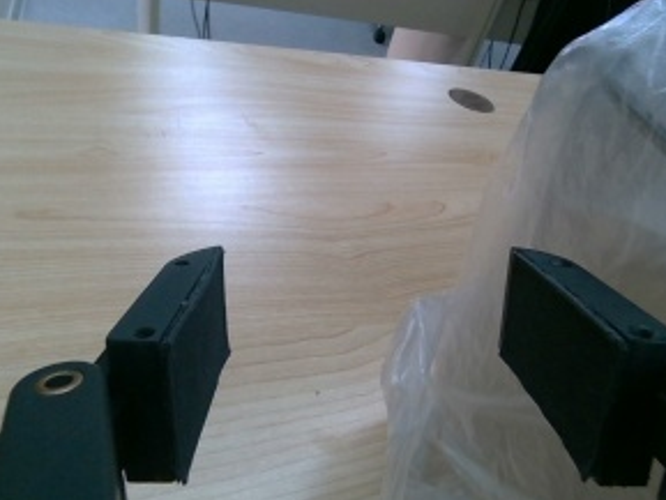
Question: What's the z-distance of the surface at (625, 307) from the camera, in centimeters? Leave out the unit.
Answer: 7.8

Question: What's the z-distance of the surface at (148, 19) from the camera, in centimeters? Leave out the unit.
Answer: 158.6

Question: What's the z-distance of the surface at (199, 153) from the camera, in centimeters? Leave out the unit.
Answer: 32.2

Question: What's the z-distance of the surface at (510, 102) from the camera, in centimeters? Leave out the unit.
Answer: 52.7

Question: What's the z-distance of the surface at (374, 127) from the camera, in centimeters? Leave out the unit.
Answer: 41.0

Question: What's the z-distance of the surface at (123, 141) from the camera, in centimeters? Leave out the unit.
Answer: 31.1

